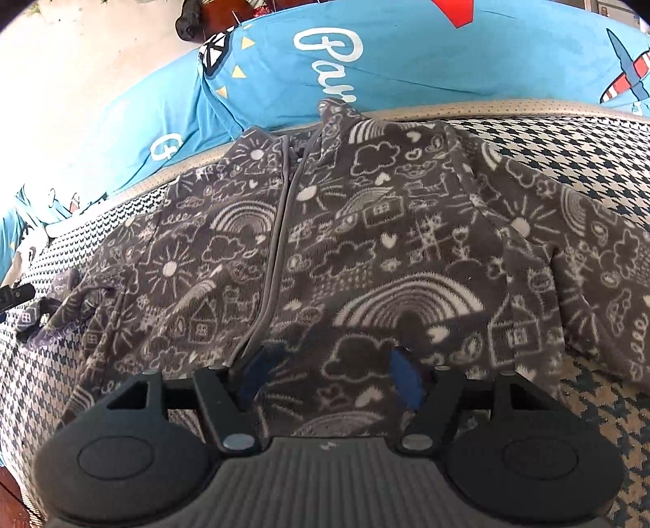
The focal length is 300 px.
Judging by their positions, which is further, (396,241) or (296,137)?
(296,137)

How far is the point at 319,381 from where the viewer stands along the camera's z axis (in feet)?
0.535

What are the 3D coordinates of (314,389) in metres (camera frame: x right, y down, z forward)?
(-0.007, 0.060, 0.161)

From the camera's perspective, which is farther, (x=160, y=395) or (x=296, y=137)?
(x=296, y=137)

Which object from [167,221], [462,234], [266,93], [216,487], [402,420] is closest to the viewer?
[216,487]

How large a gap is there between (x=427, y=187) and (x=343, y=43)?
9.60 inches

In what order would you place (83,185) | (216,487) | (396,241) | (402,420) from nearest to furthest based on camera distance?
(216,487), (402,420), (396,241), (83,185)

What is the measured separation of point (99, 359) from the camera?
210mm

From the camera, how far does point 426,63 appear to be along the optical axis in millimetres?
295

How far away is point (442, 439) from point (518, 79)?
0.437 meters

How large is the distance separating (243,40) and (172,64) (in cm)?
12.9

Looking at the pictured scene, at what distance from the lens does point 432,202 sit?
7.92 inches

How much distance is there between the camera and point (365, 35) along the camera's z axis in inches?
11.23

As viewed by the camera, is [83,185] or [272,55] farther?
[83,185]

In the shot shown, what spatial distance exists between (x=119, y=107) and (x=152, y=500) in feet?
1.917

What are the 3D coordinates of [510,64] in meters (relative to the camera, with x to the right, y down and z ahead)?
(0.240, -0.285, 0.266)

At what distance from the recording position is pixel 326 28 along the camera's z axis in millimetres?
286

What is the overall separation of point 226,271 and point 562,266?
0.784 ft

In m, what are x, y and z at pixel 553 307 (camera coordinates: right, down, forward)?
(0.122, 0.014, 0.130)

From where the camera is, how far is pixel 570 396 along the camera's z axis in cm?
11.8

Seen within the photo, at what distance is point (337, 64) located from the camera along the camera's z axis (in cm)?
31.6

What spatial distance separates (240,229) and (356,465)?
0.245m

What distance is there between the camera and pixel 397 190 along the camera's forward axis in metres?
0.230
